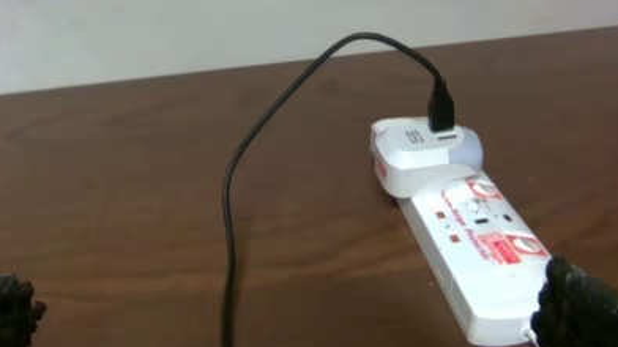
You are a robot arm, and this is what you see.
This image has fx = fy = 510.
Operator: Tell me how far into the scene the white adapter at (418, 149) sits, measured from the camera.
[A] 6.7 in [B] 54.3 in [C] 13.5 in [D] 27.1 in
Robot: C
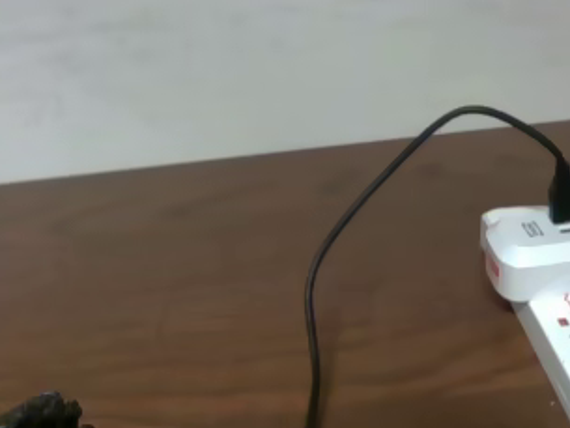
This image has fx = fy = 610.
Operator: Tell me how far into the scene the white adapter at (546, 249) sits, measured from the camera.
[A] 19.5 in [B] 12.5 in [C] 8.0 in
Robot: B
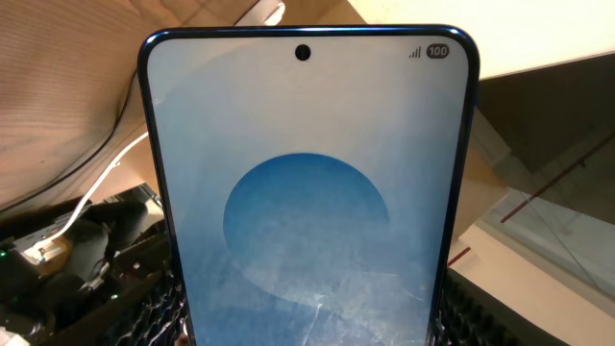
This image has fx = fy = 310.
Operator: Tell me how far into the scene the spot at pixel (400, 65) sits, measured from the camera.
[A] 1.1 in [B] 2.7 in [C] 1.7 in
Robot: B
